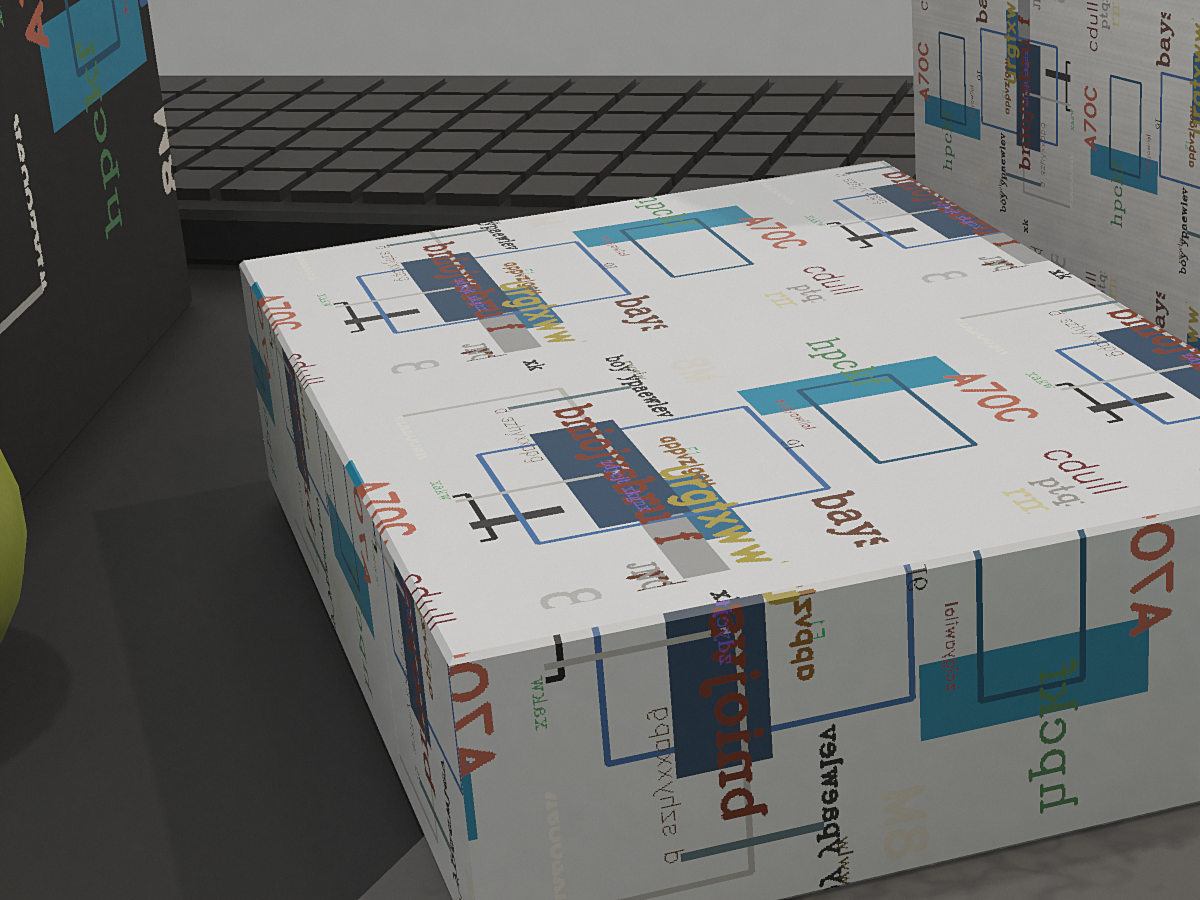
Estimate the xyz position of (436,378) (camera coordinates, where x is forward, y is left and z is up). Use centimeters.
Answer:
(35.4, 2.5, 1.1)

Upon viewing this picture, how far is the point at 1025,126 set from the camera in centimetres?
46.0

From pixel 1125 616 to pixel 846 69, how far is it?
24.46 inches

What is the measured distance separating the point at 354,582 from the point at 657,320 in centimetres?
6.8

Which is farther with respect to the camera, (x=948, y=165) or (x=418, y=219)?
(x=418, y=219)

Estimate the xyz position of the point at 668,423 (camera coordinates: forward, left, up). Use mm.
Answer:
(330, -10, 4)

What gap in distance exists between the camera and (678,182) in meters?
0.558

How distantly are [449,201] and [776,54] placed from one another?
37.0cm

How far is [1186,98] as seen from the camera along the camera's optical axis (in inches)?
16.41

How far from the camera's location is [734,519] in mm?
298

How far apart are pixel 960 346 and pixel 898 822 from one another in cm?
8.5

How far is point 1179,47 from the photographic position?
41.5 centimetres

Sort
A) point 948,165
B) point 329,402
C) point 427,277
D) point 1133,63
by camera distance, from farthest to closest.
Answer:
point 948,165 → point 1133,63 → point 427,277 → point 329,402

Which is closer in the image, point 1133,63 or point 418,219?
point 1133,63

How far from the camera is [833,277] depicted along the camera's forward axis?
38.4cm

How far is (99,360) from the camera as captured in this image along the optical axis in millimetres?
483

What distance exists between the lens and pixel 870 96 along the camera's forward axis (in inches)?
24.06

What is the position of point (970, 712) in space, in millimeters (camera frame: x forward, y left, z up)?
(292, -46, -33)

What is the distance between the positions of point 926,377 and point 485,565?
8.2cm

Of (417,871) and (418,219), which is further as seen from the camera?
(418,219)

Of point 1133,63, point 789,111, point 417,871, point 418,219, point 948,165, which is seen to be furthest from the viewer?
point 789,111

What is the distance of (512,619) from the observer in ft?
0.907

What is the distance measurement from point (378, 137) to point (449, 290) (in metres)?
0.223
